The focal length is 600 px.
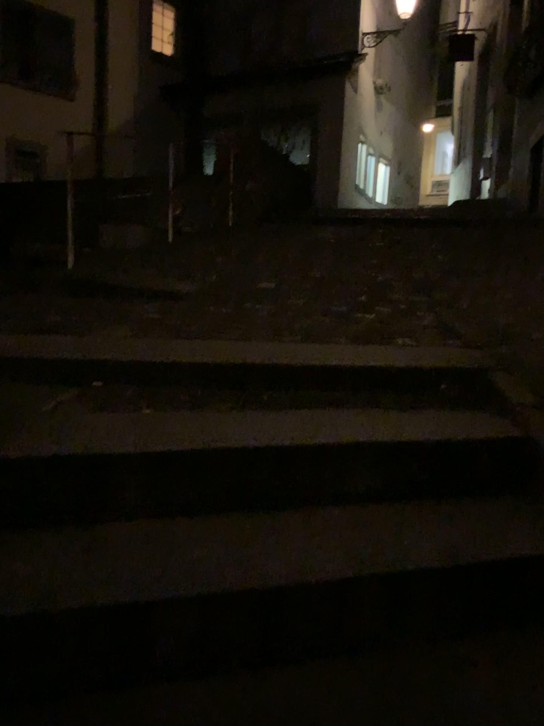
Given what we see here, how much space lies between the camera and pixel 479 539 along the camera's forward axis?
140 cm

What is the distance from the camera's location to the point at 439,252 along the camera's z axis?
4.39 meters

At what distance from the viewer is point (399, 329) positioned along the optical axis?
8.56ft

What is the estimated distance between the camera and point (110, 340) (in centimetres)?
224

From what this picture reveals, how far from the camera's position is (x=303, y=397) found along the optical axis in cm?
186

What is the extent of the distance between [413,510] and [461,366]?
0.83m

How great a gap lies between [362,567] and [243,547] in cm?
26

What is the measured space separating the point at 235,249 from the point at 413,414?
2.87 m

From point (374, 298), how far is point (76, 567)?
2.30 metres

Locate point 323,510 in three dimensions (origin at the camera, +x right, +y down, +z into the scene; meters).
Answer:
(0.13, 0.38, 1.48)

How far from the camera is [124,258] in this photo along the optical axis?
4062 mm

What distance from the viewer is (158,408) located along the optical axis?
1.69 m

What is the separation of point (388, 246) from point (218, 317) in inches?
94.8

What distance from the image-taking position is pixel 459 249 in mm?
4477

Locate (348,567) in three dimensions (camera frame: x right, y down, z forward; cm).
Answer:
(17, 45, 127)

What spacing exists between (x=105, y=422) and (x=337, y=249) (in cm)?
324

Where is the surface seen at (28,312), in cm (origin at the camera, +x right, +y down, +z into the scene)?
(-106, -19, 261)

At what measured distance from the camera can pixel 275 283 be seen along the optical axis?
3404 mm
